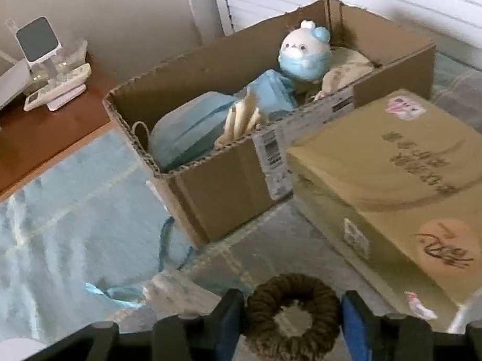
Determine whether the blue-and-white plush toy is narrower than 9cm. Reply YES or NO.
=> YES.
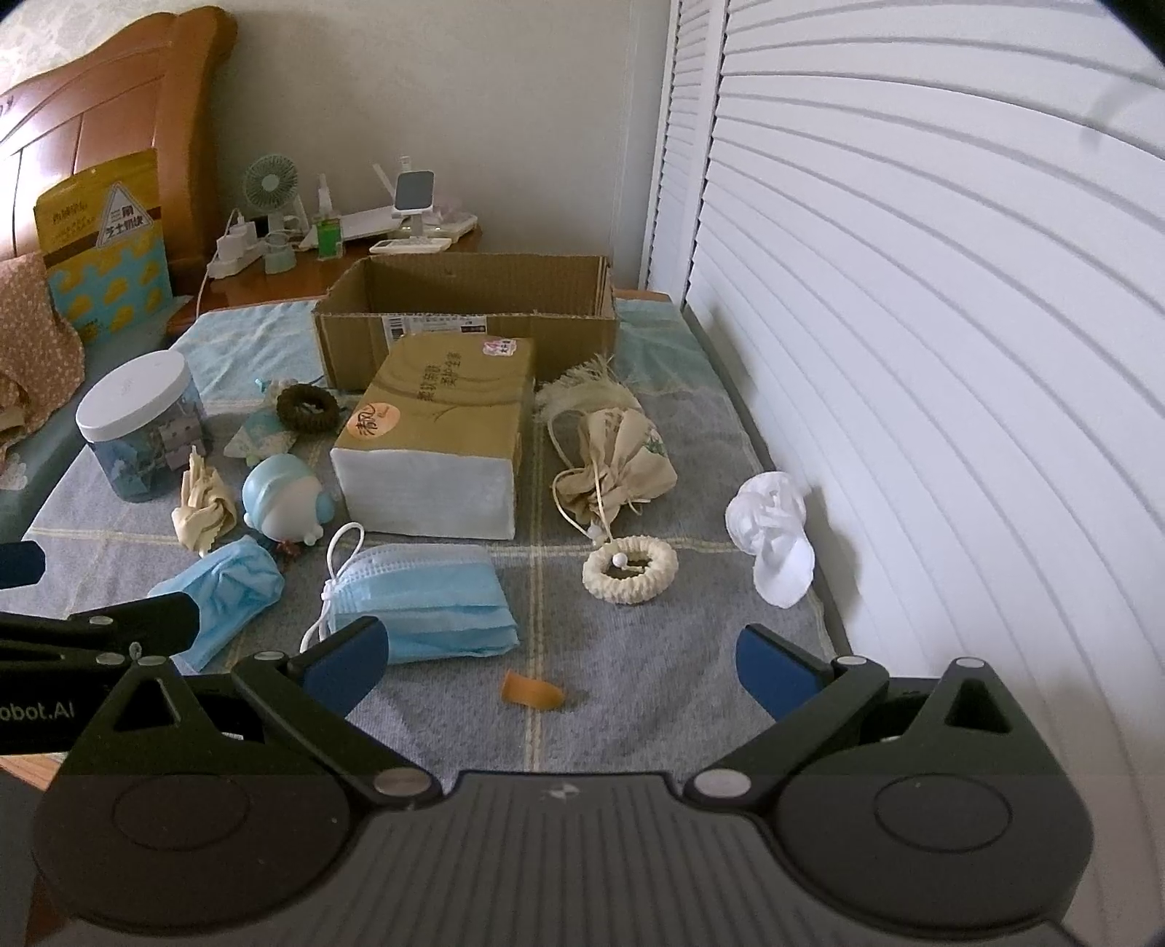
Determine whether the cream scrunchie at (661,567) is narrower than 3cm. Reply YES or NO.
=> NO.
